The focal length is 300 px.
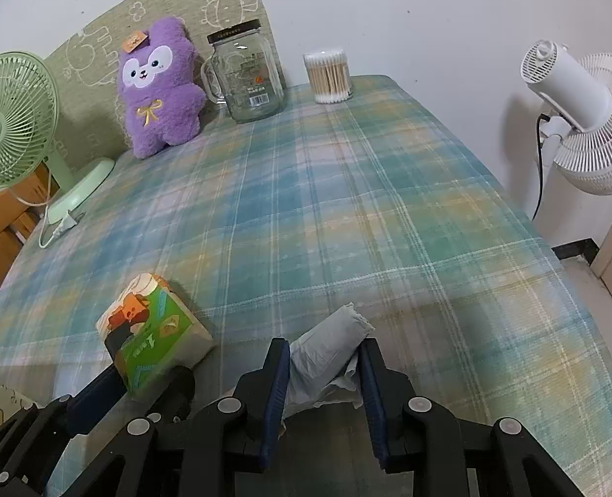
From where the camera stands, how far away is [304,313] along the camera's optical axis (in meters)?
0.158

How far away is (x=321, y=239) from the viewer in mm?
194

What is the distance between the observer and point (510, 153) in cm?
55.6

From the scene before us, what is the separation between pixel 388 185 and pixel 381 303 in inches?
4.09

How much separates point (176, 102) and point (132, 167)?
128 millimetres

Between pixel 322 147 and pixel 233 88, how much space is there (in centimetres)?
18.4

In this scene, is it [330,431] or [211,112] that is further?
[211,112]

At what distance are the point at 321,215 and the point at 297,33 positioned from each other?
379mm

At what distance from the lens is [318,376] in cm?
10.8

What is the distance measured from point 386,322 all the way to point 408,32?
495 millimetres

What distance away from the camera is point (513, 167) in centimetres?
58.3

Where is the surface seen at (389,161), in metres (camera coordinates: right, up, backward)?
(0.070, 0.075, -0.241)

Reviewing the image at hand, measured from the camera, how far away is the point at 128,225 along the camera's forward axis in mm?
280

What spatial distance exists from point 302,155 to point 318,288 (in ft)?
0.514

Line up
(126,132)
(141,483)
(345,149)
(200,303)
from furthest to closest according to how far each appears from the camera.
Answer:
(126,132)
(345,149)
(200,303)
(141,483)

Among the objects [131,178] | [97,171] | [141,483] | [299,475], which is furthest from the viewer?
[97,171]

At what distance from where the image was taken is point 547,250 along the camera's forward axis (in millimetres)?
143

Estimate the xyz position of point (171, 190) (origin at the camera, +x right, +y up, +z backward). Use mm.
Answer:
(-147, 66, -305)

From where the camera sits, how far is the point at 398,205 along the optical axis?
0.199 meters

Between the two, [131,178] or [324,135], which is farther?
[131,178]

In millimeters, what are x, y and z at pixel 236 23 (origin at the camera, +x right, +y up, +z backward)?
(-118, 367, -378)

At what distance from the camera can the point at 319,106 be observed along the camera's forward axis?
372 millimetres
